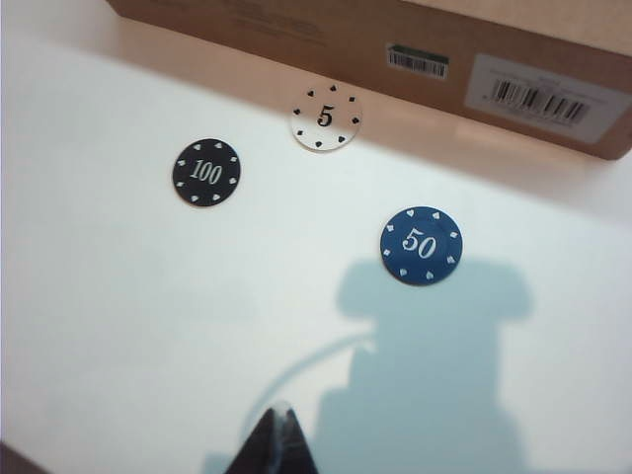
- I'd like to know the width of the white chip. (Unit: centimetres)
- 3.7 centimeters
- Give the 3D distance separating the box at <540, 83> and the white chip at <326, 113>. (Unit: centimetres)
- 10.3 centimeters
